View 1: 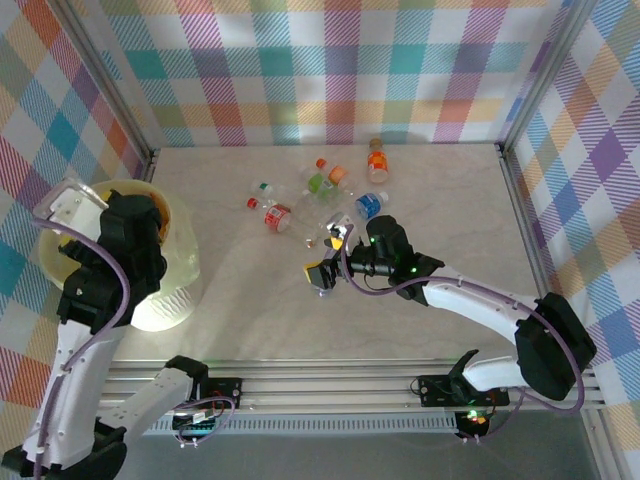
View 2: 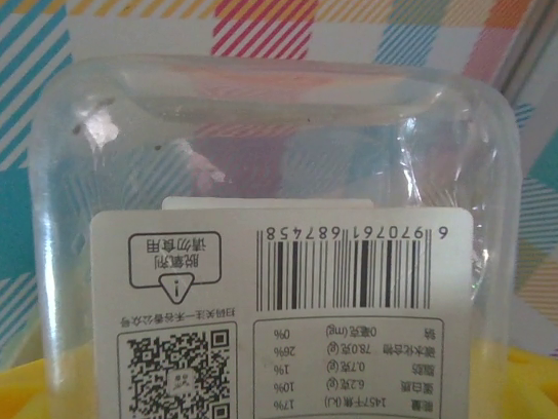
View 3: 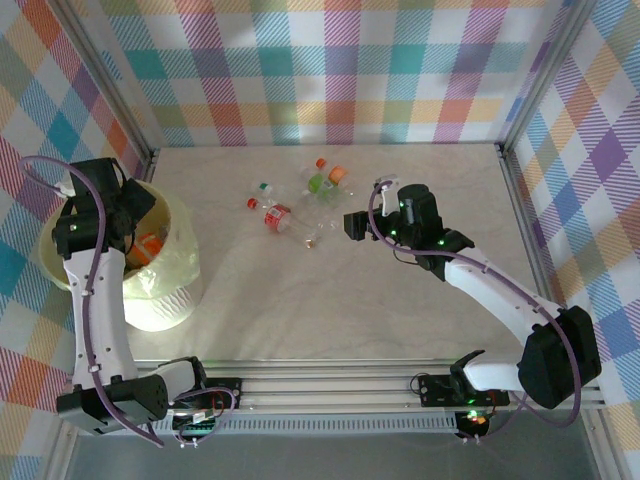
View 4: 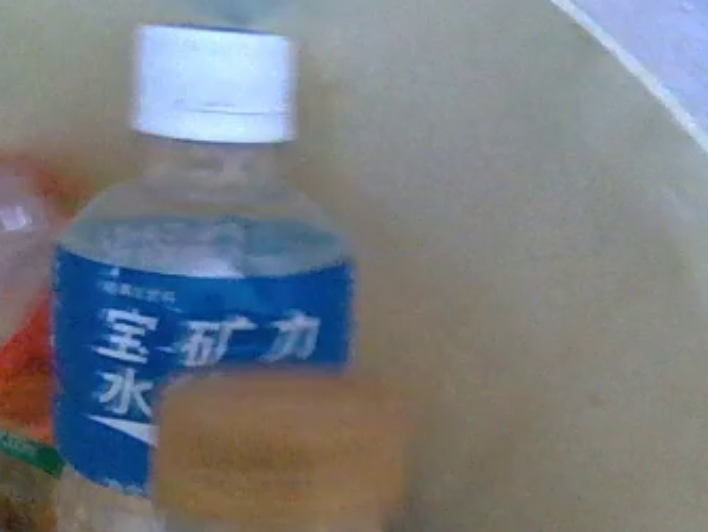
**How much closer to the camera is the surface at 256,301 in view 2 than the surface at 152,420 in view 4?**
3.3 in

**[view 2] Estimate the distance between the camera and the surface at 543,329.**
around 23.9 in

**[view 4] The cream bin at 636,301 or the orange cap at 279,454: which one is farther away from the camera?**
the cream bin

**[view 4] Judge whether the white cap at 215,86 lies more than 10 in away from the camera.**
no

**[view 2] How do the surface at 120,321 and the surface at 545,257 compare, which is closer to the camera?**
the surface at 120,321

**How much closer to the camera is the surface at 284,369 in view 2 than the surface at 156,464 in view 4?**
3.0 in

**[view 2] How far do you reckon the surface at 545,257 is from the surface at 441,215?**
around 24.8 in

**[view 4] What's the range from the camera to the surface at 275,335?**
around 6.1 in

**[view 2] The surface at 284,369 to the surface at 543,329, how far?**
around 27.1 in

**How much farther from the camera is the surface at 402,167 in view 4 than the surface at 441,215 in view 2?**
4.6 in

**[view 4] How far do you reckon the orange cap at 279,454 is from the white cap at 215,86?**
around 2.7 in

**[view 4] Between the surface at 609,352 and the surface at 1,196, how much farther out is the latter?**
around 1.2 in

